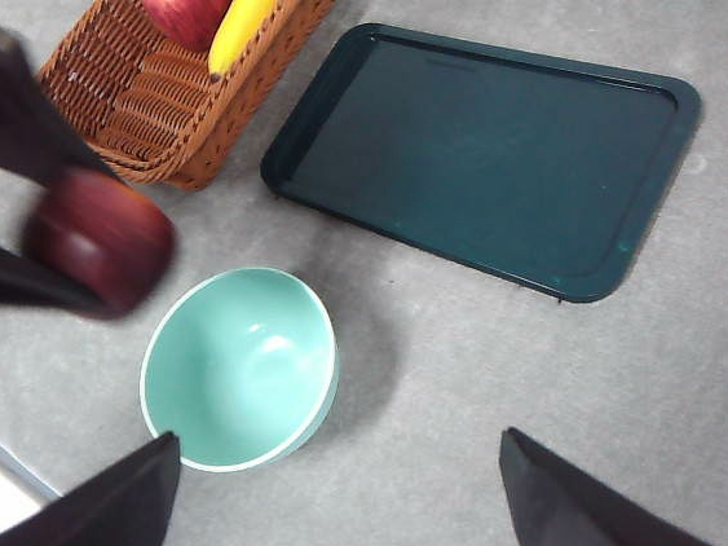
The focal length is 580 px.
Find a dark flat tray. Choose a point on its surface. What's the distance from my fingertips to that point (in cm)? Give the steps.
Where the fingertips would meet: pixel (344, 449), depth ≈ 12.3 cm
Dark flat tray: pixel (486, 157), depth ≈ 39.2 cm
Ahead = object depth - fingertip depth = 39.2 - 12.3 = 26.9 cm
Right of the fingertips ≈ 9.7 cm
Down from the fingertips ≈ -13.2 cm
Distance = √(ahead² + right² + down²) = √(26.9² + 9.7² + (-13.2)²) = 31.5 cm
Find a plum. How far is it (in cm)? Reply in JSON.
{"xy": [105, 246], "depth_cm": 20.5}
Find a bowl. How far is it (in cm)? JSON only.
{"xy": [241, 366], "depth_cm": 37.7}
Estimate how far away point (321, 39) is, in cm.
48.9
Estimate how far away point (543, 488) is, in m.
0.10
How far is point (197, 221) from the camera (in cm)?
45.3
